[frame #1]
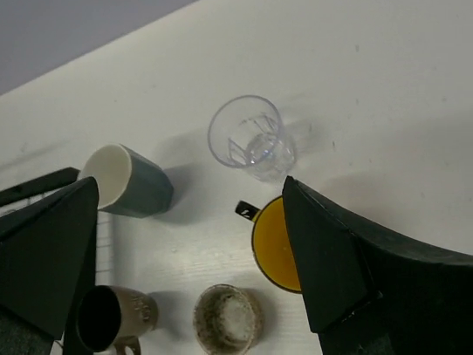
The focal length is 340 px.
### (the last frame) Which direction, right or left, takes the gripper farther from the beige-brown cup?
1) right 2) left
1

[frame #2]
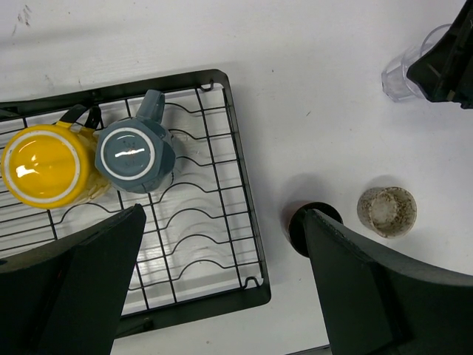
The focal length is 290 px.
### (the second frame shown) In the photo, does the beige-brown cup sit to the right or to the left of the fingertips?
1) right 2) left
1

